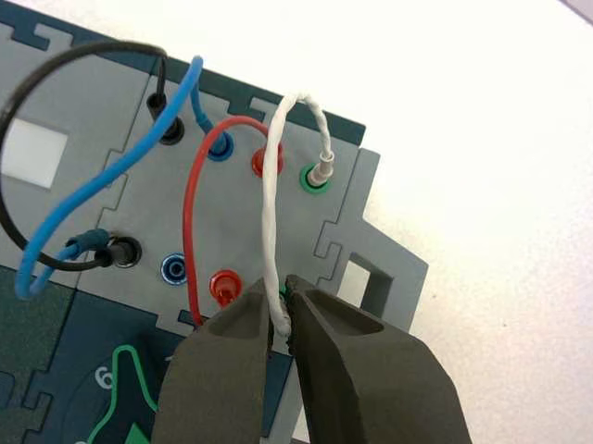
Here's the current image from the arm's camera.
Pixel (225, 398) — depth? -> 6.9 cm.
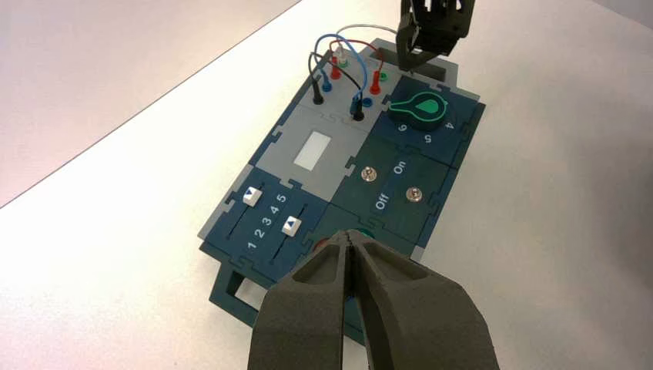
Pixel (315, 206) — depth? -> 36.2 cm.
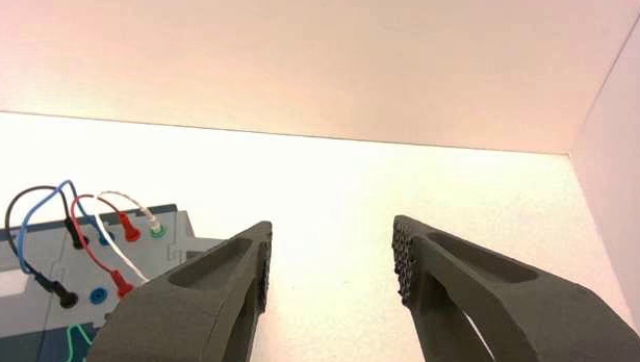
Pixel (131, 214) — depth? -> 41.2 cm.
